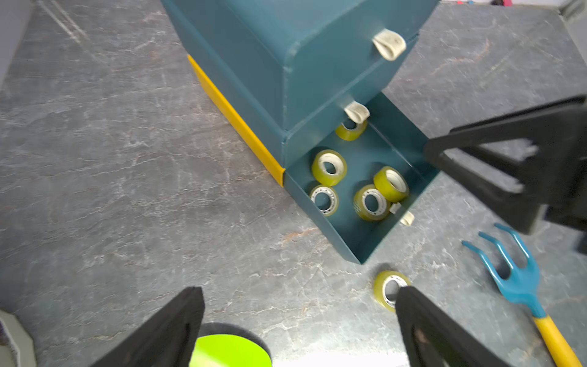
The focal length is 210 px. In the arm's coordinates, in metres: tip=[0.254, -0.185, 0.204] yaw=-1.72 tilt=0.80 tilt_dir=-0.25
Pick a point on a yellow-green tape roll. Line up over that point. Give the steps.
Yellow-green tape roll: at (371, 216)
Going straight down, the gripper lands at: (281, 270)
Offset right in the image ≈ 0.125 m
Offset up in the image ≈ 0.065 m
Image right, in the arm's axes = (cos(yaw), sin(yaw)) = (cos(-1.72), sin(-1.72)) = (-0.149, -0.989)
Image up, in the arm's axes = (-sin(yaw), cos(yaw)) = (0.989, -0.149)
Move = offset right * image right + offset up * image up = 0.125 * (-0.149, -0.989) + 0.065 * (0.989, -0.149) = (0.046, -0.133) m
Target = tip + move = (0.254, -0.185) + (0.046, -0.133) = (0.300, -0.318) m
Length of the move = sqrt(0.046^2 + (-0.133)^2) = 0.141 m
Lined up to begin with (within 0.02 m)? 0.141 >= 0.02, so no
